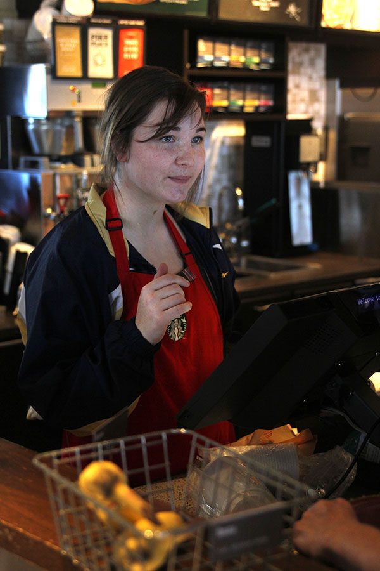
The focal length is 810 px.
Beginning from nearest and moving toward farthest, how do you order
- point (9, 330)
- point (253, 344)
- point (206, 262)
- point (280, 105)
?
point (253, 344) < point (206, 262) < point (9, 330) < point (280, 105)

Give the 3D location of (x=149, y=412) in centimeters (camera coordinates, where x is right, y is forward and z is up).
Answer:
(-9, 188, -29)

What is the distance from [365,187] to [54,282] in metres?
3.50

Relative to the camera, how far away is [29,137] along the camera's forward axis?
365 cm

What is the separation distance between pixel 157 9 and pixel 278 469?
2.92 meters

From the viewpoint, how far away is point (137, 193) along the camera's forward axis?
1.88m

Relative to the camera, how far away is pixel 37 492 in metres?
1.33

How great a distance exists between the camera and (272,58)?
453 centimetres

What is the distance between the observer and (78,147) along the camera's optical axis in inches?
148

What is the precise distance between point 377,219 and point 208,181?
104cm

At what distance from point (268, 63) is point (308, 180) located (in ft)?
2.31

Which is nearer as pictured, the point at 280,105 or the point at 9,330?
the point at 9,330

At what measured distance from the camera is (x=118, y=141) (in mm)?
1836

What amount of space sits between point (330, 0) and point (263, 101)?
26.3 inches

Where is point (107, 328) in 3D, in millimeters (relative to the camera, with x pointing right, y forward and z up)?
(-172, 1705, -90)

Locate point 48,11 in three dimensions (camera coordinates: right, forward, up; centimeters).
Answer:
(-62, 355, 120)

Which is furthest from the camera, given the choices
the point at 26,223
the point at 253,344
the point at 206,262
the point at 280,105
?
the point at 280,105

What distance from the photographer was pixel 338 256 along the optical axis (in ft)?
16.1

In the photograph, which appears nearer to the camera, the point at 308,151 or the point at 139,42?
the point at 139,42

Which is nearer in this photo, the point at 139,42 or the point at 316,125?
the point at 139,42

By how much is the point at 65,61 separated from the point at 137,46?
0.40 metres

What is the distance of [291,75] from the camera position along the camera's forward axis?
504 centimetres

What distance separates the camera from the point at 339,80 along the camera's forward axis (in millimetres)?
5234
